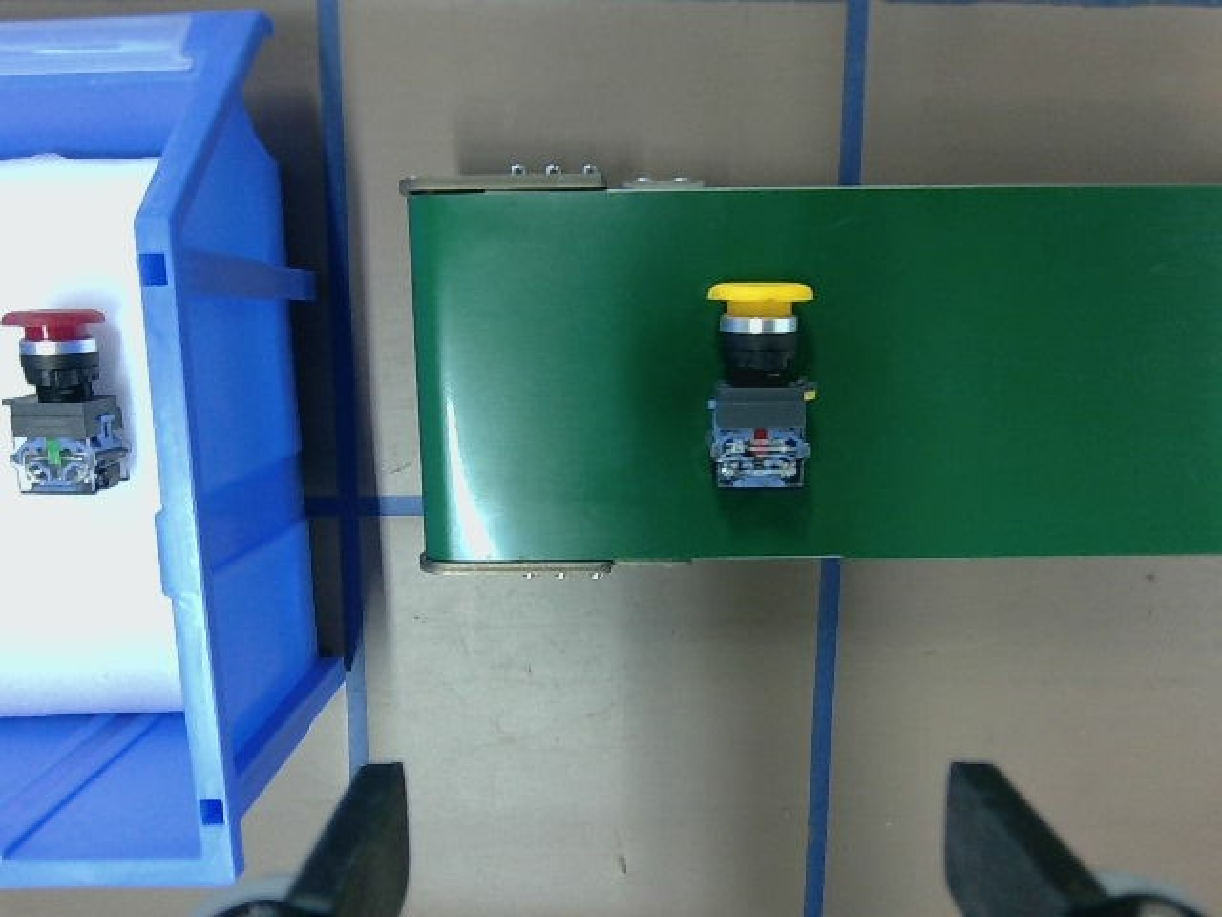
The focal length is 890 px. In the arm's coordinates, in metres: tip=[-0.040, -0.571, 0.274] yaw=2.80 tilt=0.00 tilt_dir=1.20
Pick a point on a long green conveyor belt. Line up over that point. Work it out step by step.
Long green conveyor belt: pixel (1012, 344)
Spot straight below the gripper: (649, 541)
Gap right in the image ≈ 0.148 m
Gap up in the image ≈ 0.078 m
Image right, in the arm's axes = (cos(yaw), sin(yaw)) = (cos(2.80), sin(2.80)) = (-0.942, 0.335)
Image up, in the arm's axes = (-sin(yaw), cos(yaw)) = (-0.335, -0.942)
Move = gap right × image right + gap up × image up = 0.148 × (-0.942, 0.335) + 0.078 × (-0.335, -0.942) = (-0.166, -0.024) m
Target = tip + move = (-0.040, -0.571) + (-0.166, -0.024) = (-0.206, -0.595) m
Distance to move = √((-0.166)² + (-0.024)²) = 0.168 m
Lined up before moving (within 0.02 m)? 0.168 ≥ 0.02, so no
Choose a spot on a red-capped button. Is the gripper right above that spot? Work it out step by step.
Red-capped button: pixel (44, 323)
Spot straight below the gripper: (649, 541)
Gap right in the image ≈ -0.248 m
Gap up in the image ≈ 0.097 m
Image right, in the arm's axes = (cos(yaw), sin(yaw)) = (cos(2.80), sin(2.80)) = (-0.942, 0.335)
Image up, in the arm's axes = (-sin(yaw), cos(yaw)) = (-0.335, -0.942)
Move = gap right × image right + gap up × image up = -0.248 × (-0.942, 0.335) + 0.097 × (-0.335, -0.942) = (0.201, -0.174) m
Target = tip + move = (-0.040, -0.571) + (0.201, -0.174) = (0.161, -0.745) m
Distance to move = √(0.201² + (-0.174)²) = 0.266 m
Lined up (within 0.02 m)? 0.266 ≥ 0.02, so no
